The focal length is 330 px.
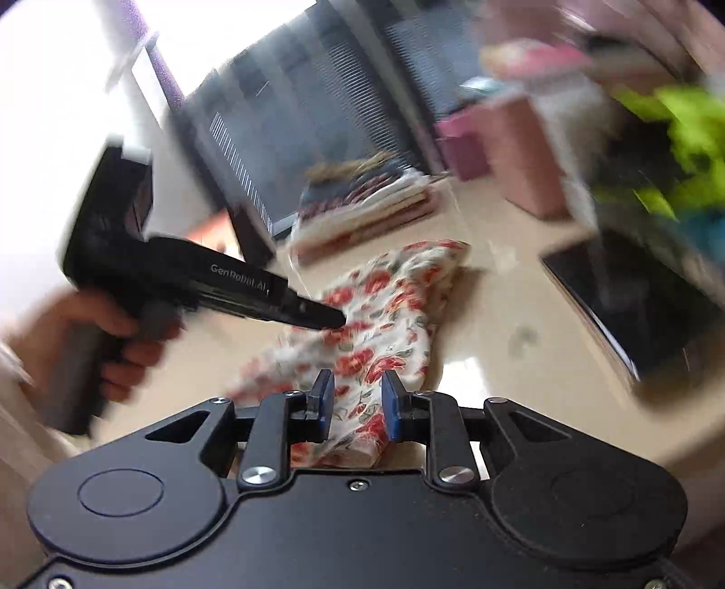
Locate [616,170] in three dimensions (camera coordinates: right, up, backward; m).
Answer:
(0.196, 0.095, -0.187)

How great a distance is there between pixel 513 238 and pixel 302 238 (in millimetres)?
382

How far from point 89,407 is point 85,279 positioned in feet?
0.266

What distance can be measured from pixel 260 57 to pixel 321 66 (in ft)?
0.627

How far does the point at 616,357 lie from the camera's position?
0.129 metres

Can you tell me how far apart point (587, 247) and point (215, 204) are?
3.363 ft

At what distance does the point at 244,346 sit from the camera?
41.0 cm

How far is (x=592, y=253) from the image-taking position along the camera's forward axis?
20.9cm

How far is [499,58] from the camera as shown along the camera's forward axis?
0.344 m

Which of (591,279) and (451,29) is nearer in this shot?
(591,279)

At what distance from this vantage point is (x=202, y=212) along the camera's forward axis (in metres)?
1.035

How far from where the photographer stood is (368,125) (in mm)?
826

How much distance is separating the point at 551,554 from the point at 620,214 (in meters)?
0.275

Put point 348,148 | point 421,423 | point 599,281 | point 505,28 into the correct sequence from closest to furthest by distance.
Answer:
point 421,423
point 599,281
point 505,28
point 348,148

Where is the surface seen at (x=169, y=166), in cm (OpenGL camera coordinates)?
(-63.9, 43.7, -95.4)

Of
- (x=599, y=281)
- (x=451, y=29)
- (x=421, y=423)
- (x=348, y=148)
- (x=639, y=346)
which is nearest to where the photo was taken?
(x=421, y=423)

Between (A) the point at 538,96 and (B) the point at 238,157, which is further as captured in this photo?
(B) the point at 238,157

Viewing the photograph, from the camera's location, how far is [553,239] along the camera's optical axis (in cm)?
28.0

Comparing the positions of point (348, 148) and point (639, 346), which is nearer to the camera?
point (639, 346)

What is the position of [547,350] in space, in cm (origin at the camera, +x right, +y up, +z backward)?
(11.0, -3.2, -17.2)

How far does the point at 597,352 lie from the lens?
148 millimetres

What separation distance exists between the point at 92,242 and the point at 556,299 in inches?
11.13

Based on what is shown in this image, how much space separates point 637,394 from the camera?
110 millimetres
